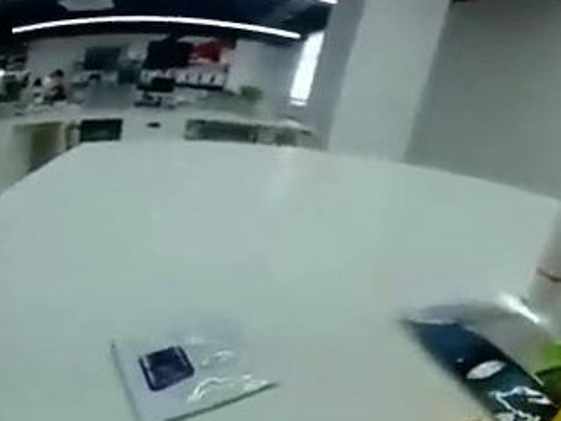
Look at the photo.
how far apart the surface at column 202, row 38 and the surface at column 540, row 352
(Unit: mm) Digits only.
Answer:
5062
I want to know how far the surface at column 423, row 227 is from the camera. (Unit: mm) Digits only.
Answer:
407
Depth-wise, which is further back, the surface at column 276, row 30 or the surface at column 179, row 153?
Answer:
surface at column 276, row 30
